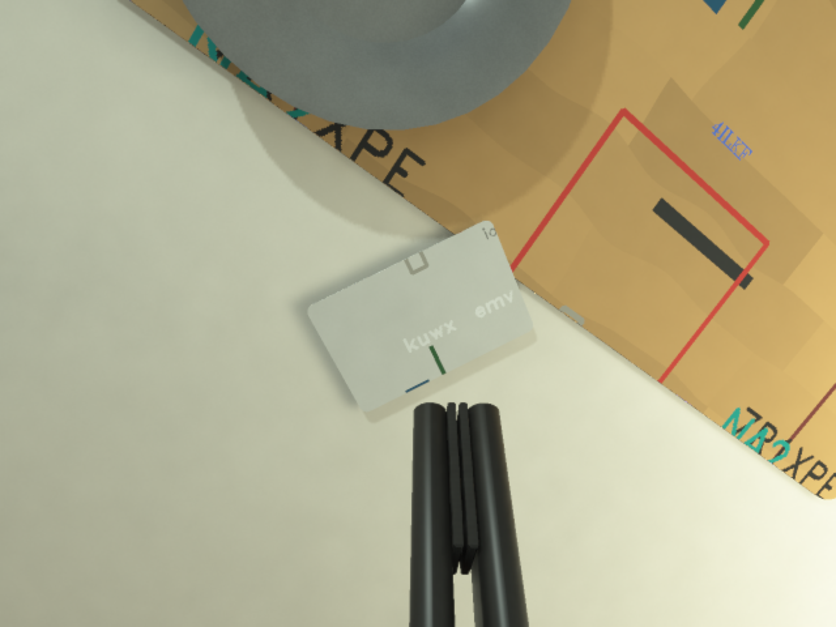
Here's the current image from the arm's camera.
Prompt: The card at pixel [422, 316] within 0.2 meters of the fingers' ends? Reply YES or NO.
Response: YES

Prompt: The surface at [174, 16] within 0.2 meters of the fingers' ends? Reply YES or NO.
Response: YES

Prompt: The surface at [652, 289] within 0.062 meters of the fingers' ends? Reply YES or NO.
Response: NO

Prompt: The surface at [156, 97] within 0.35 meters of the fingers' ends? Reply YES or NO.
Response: YES

